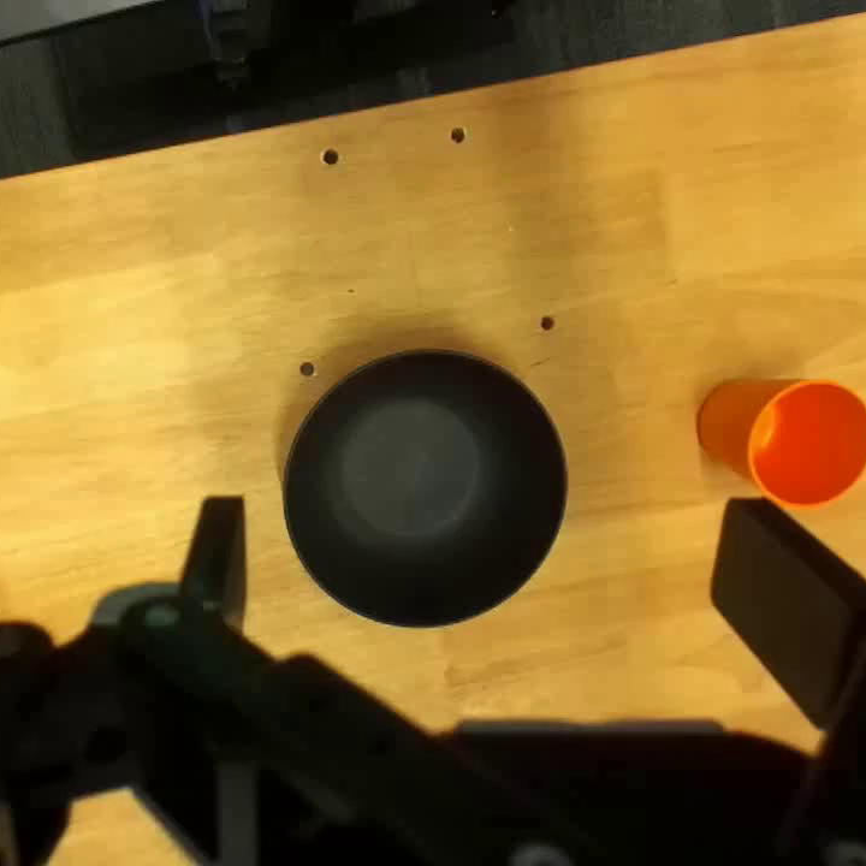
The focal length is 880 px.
i wonder if the bowl is wider than 10 in
=> Nope
how far apart the bowl at (x=425, y=490) and the cup at (x=800, y=442)
=> Roughly 9.8 in
